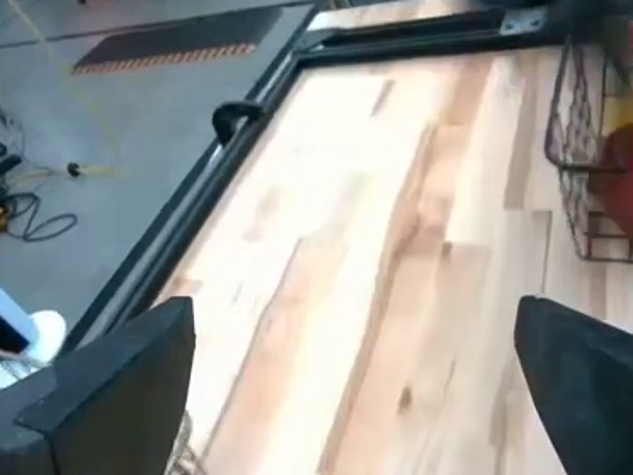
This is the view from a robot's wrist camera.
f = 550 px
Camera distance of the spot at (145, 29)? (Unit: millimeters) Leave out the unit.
3783

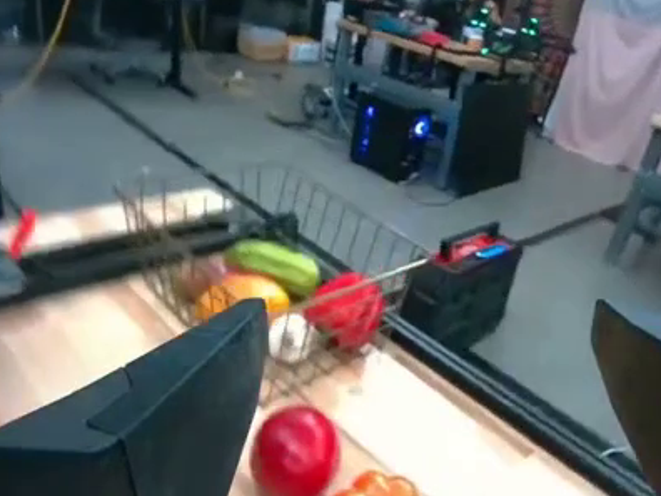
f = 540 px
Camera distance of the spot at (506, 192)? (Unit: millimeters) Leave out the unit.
3560

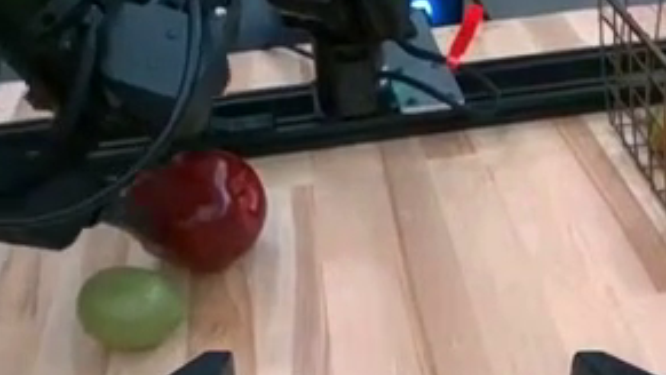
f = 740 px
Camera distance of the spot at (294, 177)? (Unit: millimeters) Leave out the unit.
569

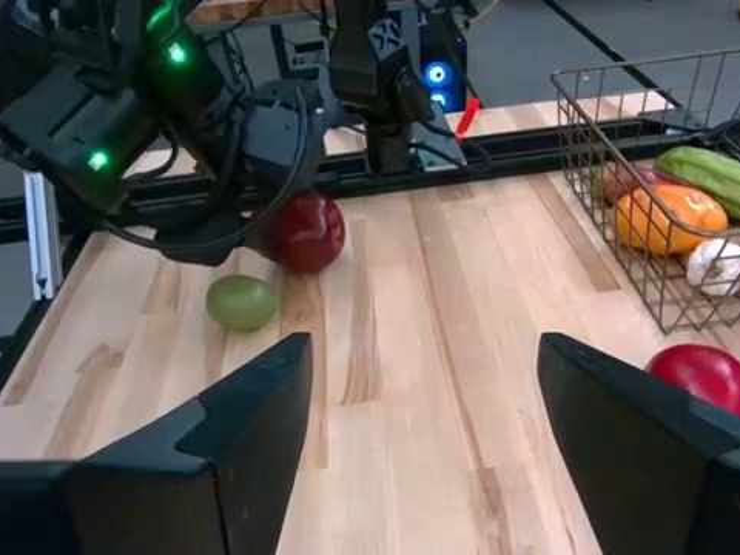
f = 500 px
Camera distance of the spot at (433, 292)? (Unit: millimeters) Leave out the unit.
458

